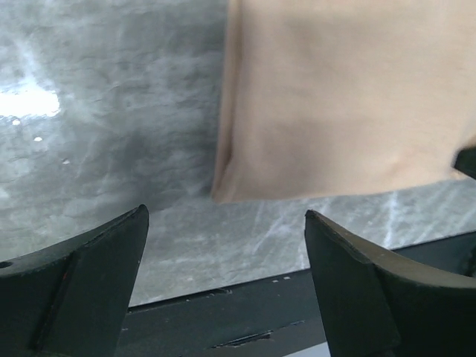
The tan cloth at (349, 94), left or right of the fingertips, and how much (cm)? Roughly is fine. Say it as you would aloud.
eight centimetres right
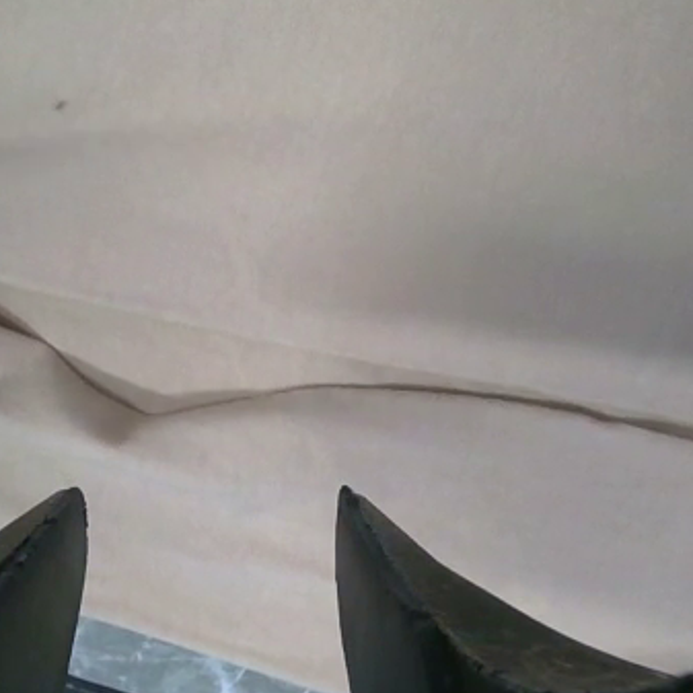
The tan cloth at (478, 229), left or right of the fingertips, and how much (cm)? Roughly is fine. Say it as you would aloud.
six centimetres right
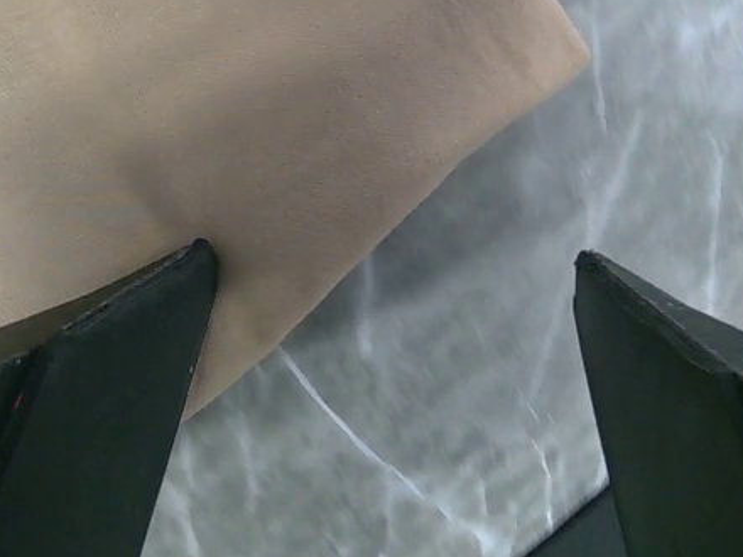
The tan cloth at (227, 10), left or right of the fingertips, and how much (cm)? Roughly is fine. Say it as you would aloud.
four centimetres left
